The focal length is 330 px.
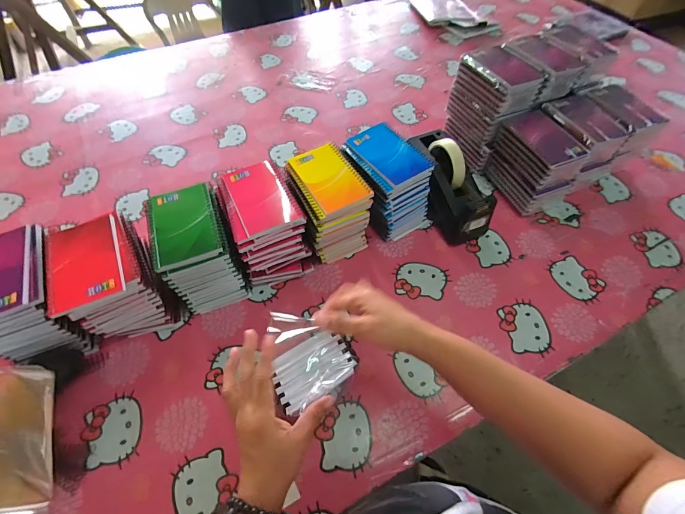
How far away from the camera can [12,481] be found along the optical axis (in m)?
0.39

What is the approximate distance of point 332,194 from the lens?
19.82 inches

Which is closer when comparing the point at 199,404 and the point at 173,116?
the point at 199,404

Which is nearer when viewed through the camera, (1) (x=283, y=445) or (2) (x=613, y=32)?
(1) (x=283, y=445)

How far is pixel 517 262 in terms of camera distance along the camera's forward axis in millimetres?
585

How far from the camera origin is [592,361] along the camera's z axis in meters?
1.21

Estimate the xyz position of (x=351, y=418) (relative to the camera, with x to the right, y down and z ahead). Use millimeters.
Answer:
(12, 220, 455)

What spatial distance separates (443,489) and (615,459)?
0.16 meters

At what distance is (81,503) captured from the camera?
1.321 ft

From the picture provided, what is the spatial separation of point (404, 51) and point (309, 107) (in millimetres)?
381

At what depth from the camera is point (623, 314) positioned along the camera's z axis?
540 mm

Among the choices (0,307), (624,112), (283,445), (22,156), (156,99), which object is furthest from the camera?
(156,99)

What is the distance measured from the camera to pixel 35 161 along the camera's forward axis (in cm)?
72.0

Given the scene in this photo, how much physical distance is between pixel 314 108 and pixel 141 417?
28.40 inches

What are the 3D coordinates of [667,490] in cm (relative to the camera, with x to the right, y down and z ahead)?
(23.0, 16.6, 23.6)

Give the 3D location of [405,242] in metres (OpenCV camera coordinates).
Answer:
(0.115, -0.025, 0.608)

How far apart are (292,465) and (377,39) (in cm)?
112.7

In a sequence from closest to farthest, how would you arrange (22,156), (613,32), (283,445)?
(283,445) → (22,156) → (613,32)

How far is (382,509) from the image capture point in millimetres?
325

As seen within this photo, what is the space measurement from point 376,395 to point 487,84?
0.56 meters

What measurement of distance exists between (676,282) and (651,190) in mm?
207

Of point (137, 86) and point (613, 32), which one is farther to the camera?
point (613, 32)

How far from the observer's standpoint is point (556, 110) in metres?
0.65
